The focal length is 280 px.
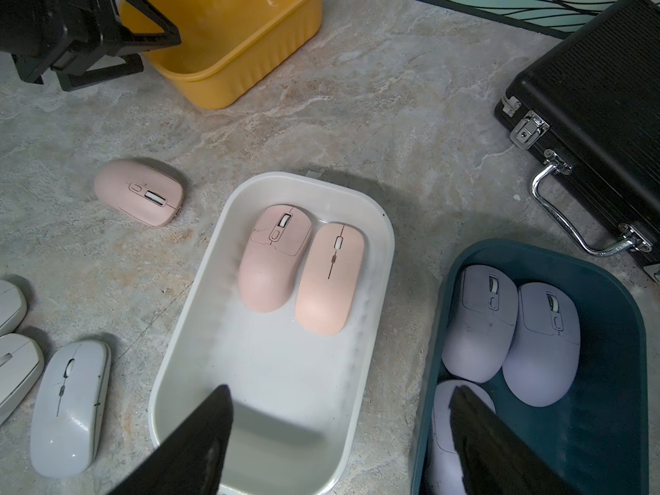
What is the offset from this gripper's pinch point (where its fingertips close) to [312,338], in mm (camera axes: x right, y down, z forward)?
(-21, 39, 200)

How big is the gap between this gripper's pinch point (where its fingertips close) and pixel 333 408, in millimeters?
207

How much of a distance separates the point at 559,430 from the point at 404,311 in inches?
6.87

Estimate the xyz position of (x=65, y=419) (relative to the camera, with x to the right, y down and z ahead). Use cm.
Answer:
(-24.4, 14.8, 26.2)

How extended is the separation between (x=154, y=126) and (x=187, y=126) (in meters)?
0.043

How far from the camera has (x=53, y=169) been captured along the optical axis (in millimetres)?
348

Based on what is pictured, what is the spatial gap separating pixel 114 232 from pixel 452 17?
0.537 m

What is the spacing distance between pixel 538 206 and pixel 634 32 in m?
0.219

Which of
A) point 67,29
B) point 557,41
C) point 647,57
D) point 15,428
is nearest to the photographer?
point 67,29

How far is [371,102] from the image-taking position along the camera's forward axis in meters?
0.372

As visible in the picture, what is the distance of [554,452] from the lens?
0.259m

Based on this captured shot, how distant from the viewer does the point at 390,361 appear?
0.947 feet

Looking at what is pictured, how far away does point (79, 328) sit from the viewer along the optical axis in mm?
302

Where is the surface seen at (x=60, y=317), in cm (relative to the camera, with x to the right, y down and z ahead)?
(-28.9, 7.0, 30.5)

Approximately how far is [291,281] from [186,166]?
0.196m

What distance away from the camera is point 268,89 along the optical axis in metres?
0.379

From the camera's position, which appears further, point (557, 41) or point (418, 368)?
point (557, 41)

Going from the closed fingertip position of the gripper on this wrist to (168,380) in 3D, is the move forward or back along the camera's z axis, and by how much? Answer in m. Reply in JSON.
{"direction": "forward", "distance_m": 0.138}

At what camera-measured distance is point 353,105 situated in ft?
1.218

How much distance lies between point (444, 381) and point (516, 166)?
10.20 inches

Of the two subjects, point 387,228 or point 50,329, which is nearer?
point 387,228

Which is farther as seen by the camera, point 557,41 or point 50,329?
point 557,41

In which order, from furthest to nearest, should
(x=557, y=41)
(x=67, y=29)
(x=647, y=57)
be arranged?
1. (x=557, y=41)
2. (x=647, y=57)
3. (x=67, y=29)

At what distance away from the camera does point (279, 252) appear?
0.929 feet

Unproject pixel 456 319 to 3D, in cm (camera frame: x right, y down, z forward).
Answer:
(12.3, 6.5, 26.8)

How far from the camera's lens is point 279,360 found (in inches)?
11.45

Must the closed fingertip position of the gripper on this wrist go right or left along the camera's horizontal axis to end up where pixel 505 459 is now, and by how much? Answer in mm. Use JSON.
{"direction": "right", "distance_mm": 41}
